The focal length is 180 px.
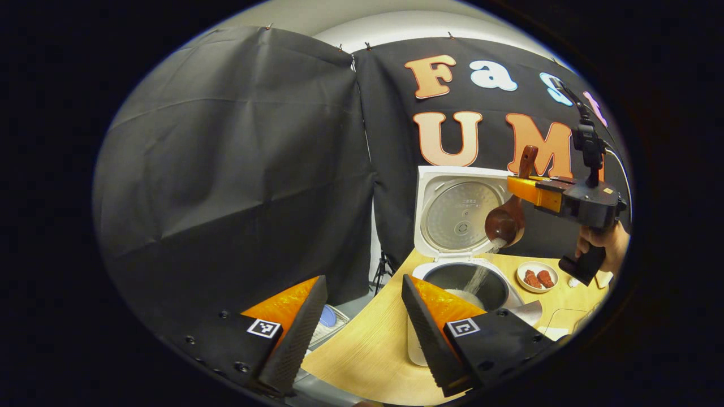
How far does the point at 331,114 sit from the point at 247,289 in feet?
2.949

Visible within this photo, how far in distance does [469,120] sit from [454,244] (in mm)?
649

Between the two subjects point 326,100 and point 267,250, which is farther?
point 326,100

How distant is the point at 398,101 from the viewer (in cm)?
84.4

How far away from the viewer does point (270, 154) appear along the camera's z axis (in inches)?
20.19

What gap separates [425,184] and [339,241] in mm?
641

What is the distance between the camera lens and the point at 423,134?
812 millimetres

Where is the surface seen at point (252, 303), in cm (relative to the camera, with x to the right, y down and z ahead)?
(-41.0, 40.9, 49.5)

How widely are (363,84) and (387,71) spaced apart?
0.183 metres

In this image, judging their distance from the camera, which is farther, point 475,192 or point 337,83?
point 337,83

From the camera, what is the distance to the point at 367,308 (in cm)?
44.0

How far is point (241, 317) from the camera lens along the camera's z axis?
0.061m

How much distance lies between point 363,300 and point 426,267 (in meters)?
1.135

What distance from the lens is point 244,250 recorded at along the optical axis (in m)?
0.475

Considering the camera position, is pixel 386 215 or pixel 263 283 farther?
pixel 386 215

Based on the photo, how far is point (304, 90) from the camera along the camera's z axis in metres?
0.585

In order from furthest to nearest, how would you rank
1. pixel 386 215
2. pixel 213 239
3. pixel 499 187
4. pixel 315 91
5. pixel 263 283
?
pixel 386 215 > pixel 315 91 > pixel 263 283 > pixel 213 239 > pixel 499 187

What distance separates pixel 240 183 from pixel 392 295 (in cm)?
60.2

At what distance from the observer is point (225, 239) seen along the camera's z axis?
0.417 meters

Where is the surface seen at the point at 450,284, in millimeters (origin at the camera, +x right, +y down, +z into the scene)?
(257, 253, 435)

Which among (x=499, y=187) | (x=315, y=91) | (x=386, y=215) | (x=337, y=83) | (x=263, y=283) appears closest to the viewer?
(x=499, y=187)

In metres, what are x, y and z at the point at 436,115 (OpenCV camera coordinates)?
(0.370, -0.520, 0.726)

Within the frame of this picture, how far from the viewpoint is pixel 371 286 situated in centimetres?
137.3
